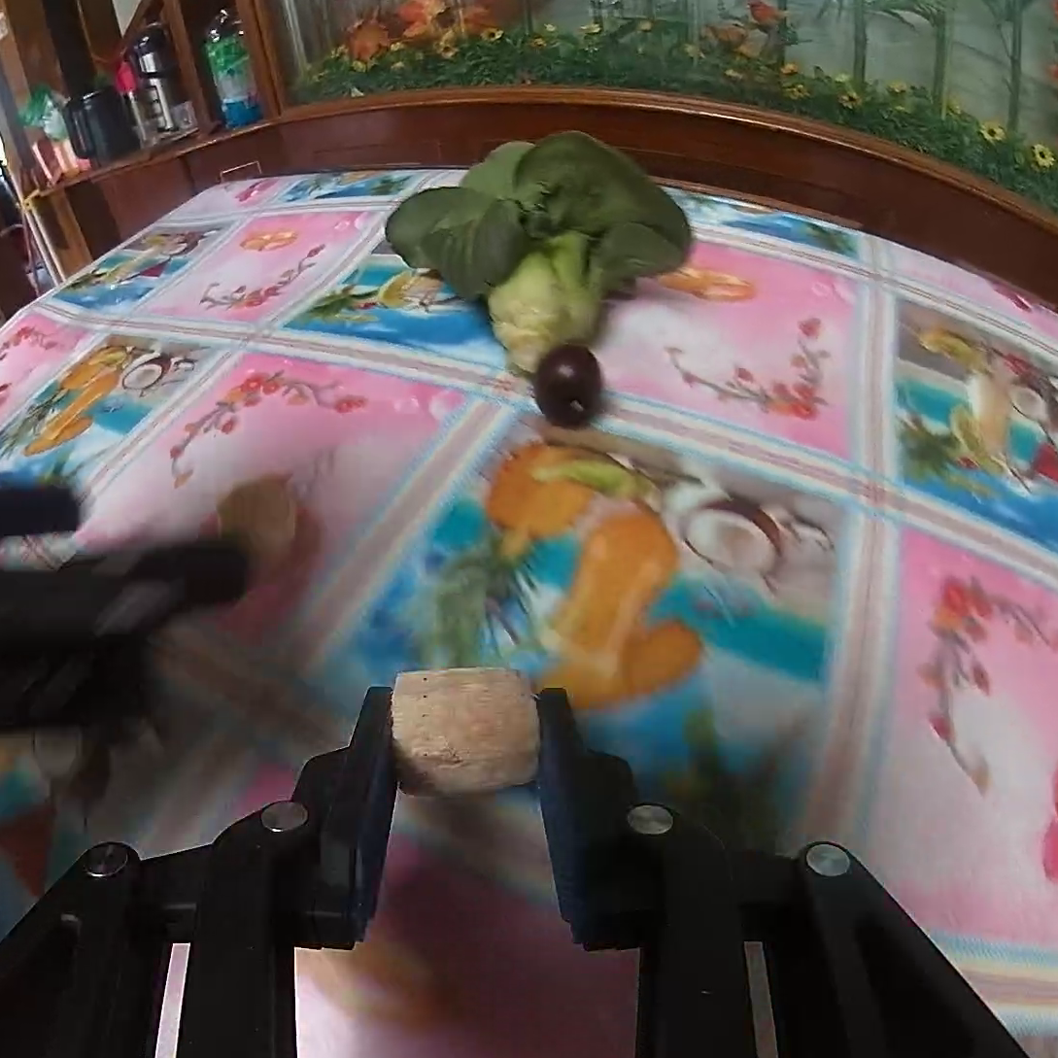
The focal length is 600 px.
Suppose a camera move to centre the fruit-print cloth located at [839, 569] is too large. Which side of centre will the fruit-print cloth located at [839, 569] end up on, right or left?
left
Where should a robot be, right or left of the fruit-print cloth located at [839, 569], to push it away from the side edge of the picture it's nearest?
right
